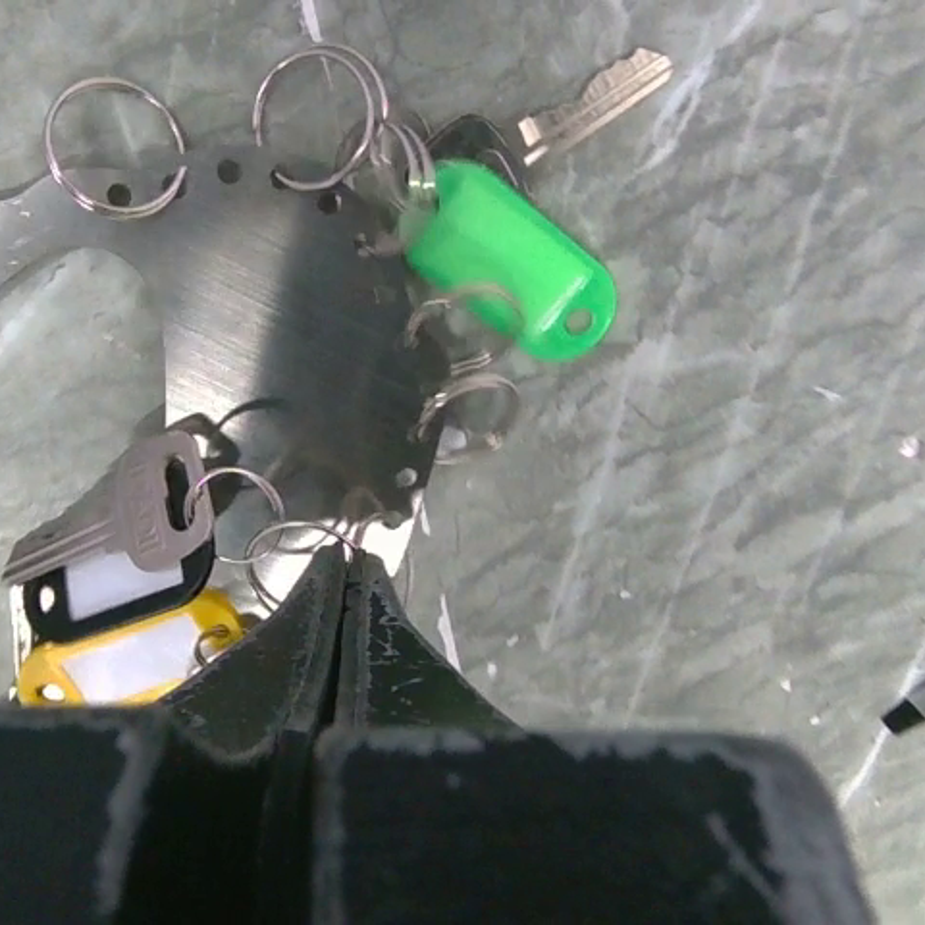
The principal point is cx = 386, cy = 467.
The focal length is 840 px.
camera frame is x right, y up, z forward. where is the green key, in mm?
(19, 42, 153)
